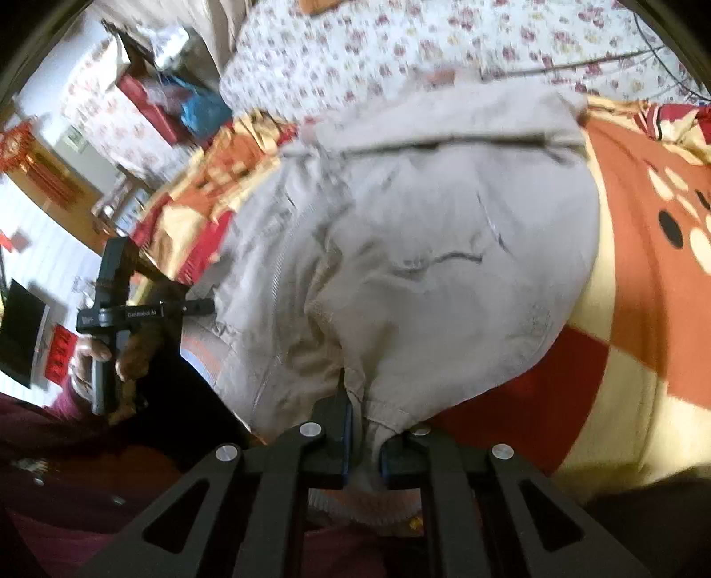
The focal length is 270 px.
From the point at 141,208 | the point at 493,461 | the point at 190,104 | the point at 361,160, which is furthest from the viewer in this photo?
the point at 141,208

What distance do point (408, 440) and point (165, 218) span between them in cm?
75.9

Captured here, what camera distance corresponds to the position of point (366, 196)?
24.3 cm

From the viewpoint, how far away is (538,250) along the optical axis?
0.448ft

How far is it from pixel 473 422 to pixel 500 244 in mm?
109

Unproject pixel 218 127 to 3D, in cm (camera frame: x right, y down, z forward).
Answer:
(-64.0, -79.8, 92.6)

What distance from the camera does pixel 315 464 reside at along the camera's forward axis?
2.66 inches

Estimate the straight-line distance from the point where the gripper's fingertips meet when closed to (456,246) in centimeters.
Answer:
10.3

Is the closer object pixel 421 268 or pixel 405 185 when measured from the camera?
pixel 421 268

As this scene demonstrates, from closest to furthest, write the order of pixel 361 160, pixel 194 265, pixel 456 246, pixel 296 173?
pixel 456 246
pixel 361 160
pixel 296 173
pixel 194 265

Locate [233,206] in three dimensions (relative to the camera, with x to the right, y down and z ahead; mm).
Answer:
(-238, -184, 451)

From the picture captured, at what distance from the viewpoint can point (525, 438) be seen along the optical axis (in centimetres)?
11.5

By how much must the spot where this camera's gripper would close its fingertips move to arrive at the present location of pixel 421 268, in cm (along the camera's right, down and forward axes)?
(3.7, -5.9, 4.0)

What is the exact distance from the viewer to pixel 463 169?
201mm

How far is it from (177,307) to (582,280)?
1.144 ft

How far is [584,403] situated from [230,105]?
1.235m

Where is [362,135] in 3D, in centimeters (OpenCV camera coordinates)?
(0.3, -19.8, 27.8)

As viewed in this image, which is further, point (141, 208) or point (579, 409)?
point (141, 208)

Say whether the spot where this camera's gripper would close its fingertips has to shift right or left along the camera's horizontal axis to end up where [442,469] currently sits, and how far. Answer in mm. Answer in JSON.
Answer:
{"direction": "right", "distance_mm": 21}

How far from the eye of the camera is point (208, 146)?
0.647 m

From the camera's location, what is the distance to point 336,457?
0.231 ft

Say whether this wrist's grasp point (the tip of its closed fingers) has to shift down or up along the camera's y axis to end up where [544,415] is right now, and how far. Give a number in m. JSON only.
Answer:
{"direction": "down", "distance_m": 0.023}

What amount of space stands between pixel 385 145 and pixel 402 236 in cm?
14.3

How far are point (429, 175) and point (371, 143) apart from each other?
10.0 cm

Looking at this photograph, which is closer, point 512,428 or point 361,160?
point 512,428

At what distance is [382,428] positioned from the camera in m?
0.087

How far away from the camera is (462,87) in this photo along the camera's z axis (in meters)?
0.255
